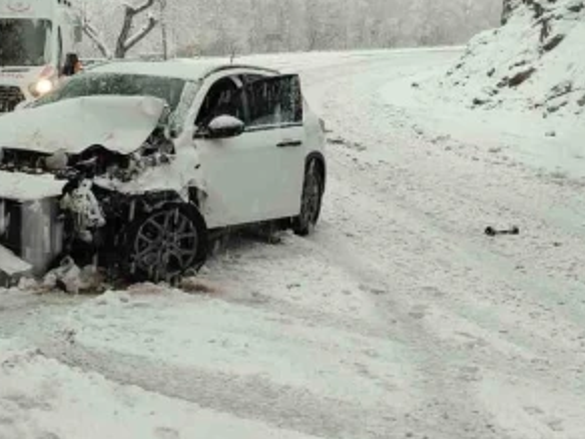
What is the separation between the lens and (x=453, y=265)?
727 cm

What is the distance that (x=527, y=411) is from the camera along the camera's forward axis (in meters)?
4.43

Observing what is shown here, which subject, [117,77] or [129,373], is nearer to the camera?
[129,373]

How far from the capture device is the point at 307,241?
793 centimetres

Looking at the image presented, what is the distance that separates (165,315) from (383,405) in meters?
1.75

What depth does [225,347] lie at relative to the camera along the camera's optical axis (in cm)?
504

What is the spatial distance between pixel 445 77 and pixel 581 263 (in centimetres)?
2480

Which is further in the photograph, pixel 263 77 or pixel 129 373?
pixel 263 77

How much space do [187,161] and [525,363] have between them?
9.47 ft

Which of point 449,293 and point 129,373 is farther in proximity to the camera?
point 449,293

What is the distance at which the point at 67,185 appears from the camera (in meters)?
5.77

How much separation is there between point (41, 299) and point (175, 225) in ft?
3.69

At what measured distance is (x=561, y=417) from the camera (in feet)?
14.4

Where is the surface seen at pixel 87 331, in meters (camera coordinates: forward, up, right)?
(5.09, -0.68, -1.28)

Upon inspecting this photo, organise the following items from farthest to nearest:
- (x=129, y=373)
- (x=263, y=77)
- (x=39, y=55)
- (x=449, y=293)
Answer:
1. (x=39, y=55)
2. (x=263, y=77)
3. (x=449, y=293)
4. (x=129, y=373)

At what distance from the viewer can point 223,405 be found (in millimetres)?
4290

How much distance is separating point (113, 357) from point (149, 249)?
1.40 meters

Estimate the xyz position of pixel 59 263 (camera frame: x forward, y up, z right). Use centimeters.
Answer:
(595, -31, -171)

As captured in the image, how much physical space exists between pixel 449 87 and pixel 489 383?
25.5 meters

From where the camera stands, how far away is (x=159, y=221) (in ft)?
19.9

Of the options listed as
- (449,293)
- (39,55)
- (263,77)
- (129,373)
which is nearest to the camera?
(129,373)

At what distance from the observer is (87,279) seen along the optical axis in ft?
19.4

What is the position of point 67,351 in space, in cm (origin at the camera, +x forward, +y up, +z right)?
(478, -76, -132)
